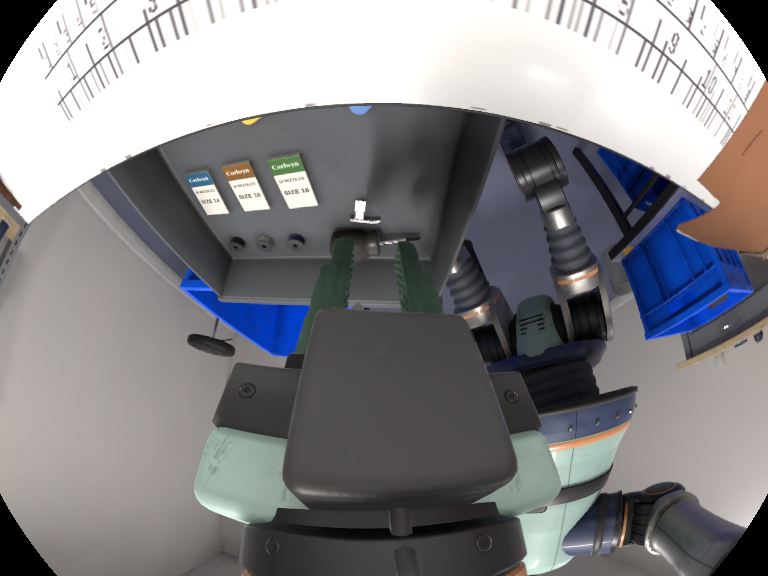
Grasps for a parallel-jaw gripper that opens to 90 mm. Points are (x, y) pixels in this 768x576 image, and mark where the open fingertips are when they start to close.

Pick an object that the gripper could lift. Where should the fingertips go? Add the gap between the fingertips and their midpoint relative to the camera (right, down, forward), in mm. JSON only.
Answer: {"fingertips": [[340, 207], [393, 211]], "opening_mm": 50, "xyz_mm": [-16, -74, 240]}

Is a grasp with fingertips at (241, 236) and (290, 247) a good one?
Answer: No

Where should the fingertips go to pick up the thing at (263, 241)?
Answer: [[251, 238], [279, 241]]

